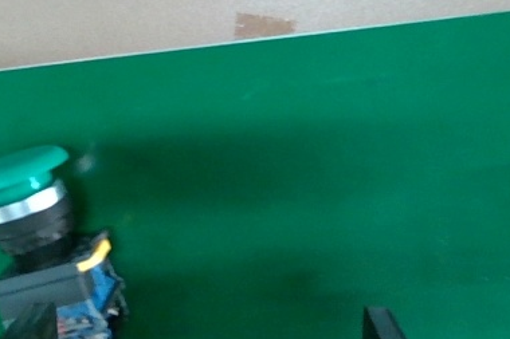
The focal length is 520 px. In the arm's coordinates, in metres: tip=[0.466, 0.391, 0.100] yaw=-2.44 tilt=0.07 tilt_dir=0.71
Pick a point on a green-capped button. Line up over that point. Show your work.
Green-capped button: at (6, 181)
Going straight down, the gripper lands at: (225, 277)
Error right in the picture ≈ -0.073 m
Error up in the picture ≈ 0.041 m
Picture right, in the arm's axes = (cos(yaw), sin(yaw)) = (cos(-2.44), sin(-2.44)) = (-0.764, -0.645)
Picture up, in the arm's axes = (-sin(yaw), cos(yaw)) = (0.645, -0.764)
Move = error right × picture right + error up × picture up = -0.073 × (-0.764, -0.645) + 0.041 × (0.645, -0.764) = (0.082, 0.016) m
Target = tip + move = (0.466, 0.391) + (0.082, 0.016) = (0.548, 0.407) m
Length of the move = √(0.082² + 0.016²) = 0.084 m
Already lined up (within 0.02 m)? 0.084 ≥ 0.02, so no
